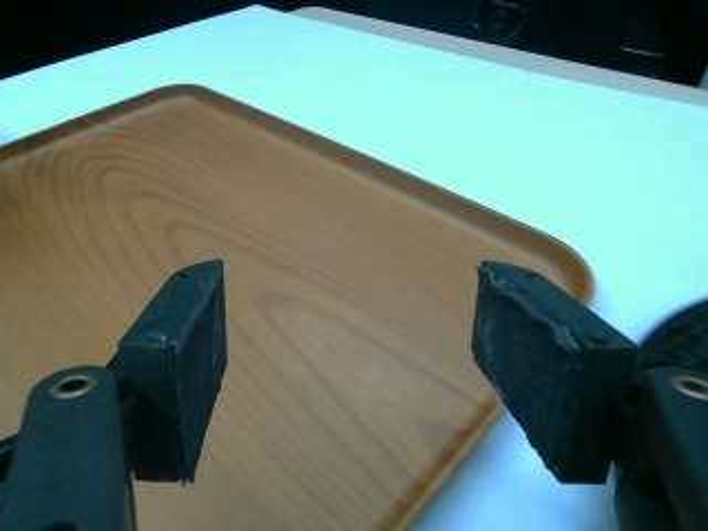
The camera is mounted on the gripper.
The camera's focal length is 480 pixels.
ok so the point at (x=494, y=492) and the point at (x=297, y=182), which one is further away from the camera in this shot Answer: The point at (x=297, y=182).
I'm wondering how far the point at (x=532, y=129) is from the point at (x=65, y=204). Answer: 33.2 centimeters.
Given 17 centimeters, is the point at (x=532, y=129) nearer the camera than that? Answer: No.
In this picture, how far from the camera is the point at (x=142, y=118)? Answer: 39.7 centimeters.
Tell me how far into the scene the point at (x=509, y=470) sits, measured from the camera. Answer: 17.4 centimeters.
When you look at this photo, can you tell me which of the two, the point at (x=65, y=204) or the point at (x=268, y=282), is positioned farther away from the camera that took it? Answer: The point at (x=65, y=204).
